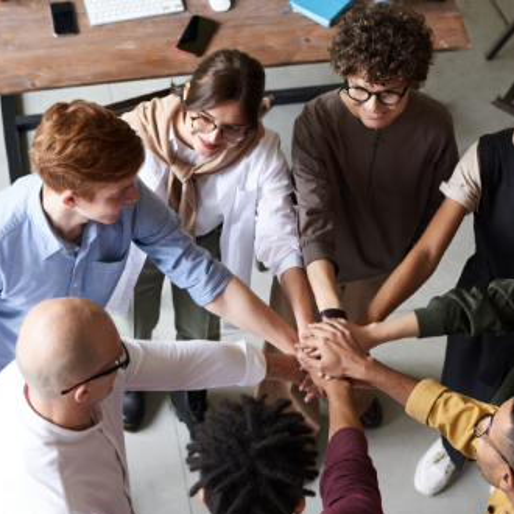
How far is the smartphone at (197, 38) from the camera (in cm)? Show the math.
Edges: (206, 17), (187, 53)
Physical size across the line of sight ~ 17.1 cm
Apparent size = sqrt((206 - 187)**2 + (53 - 17)**2) = 41 px
Focal length ~ 740 px
Depth = focal length * physical size / apparent size = 740 * 17.1 / 41 = 308.6 cm
